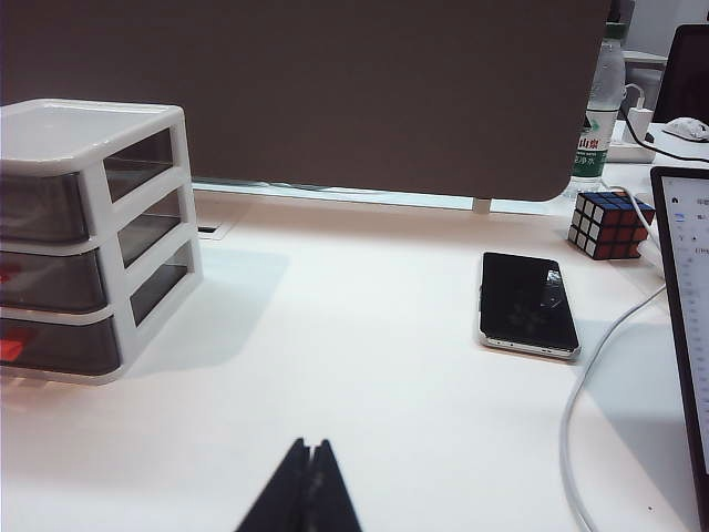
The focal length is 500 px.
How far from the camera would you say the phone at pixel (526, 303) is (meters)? 0.450 m.
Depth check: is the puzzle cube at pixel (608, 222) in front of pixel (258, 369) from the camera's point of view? Nope.
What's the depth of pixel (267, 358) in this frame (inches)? 15.1 in.
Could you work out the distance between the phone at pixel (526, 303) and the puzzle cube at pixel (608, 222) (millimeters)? 163 mm.
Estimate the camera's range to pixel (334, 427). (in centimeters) 32.6 cm.
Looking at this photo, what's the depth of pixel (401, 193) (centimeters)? 69.2 cm.
